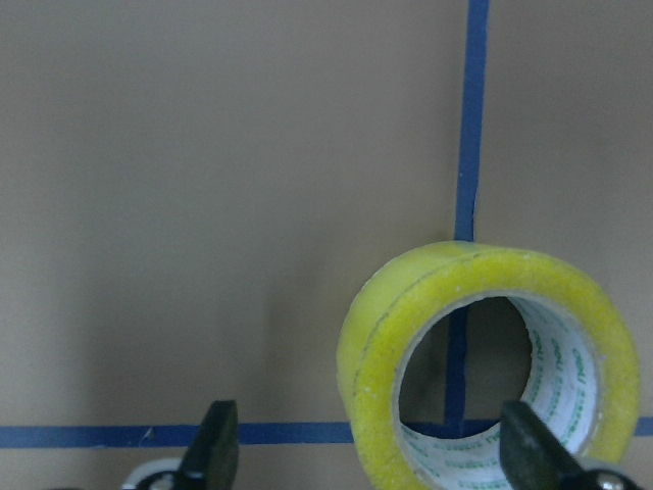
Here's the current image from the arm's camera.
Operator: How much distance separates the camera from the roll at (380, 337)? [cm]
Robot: 14.0 centimeters
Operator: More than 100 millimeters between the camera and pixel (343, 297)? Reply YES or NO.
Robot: YES
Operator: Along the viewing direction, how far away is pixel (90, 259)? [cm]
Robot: 17.3 centimeters
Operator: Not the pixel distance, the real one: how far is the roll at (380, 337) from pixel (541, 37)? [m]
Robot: 0.133 meters
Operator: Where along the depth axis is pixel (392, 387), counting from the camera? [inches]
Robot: 5.5 inches
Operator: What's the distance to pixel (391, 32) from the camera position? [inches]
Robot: 6.9 inches
